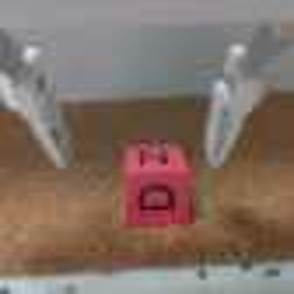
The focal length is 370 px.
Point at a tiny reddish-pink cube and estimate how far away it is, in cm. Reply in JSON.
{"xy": [155, 176], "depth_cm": 19.0}
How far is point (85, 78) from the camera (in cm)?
43.6
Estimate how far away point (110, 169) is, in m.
0.261
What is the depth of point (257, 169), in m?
0.253
